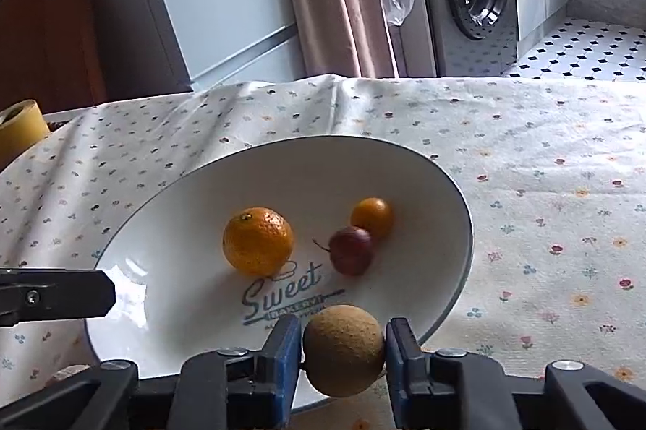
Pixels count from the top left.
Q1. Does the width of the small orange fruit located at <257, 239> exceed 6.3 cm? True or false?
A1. false

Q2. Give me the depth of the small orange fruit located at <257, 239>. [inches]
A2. ~11.5 in

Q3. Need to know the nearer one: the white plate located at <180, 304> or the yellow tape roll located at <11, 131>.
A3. the white plate

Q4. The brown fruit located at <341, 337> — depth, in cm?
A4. ~12.2 cm

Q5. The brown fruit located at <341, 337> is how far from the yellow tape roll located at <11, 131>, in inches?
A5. ~22.4 in

